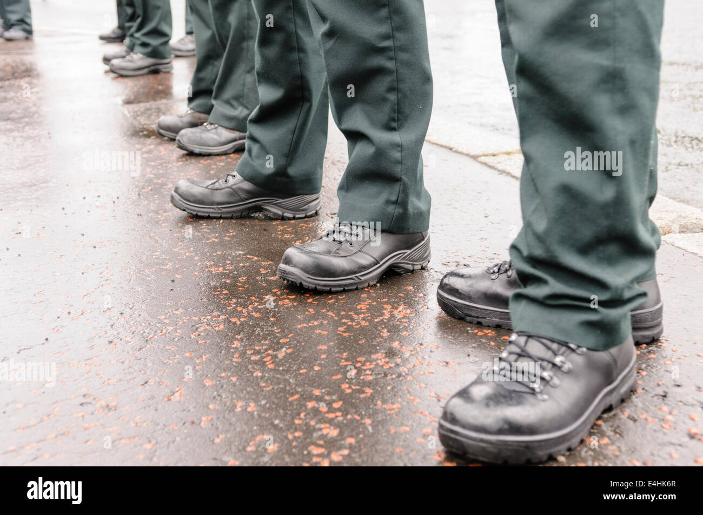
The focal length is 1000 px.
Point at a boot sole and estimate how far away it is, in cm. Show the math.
Location: (503, 317)
Edge pixels: (439, 306), (663, 325)
Size in the image = √((663 - 439)² + (325 - 306)²) = 225 px
True size ≈ 28.4 cm
Depth = focal length · true size / size in the image = 1000 · 28.4 / 225 = 126.2 cm
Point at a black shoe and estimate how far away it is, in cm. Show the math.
Location: (501, 286)
Edge pixels: (437, 290), (661, 315)
Size in the image = √((661 - 437)² + (315 - 290)²) = 225 px
True size ≈ 28.6 cm
Depth = focal length · true size / size in the image = 1000 · 28.6 / 225 = 127.1 cm
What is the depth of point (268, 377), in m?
1.155
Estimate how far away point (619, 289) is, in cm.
102.1
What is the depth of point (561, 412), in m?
1.021
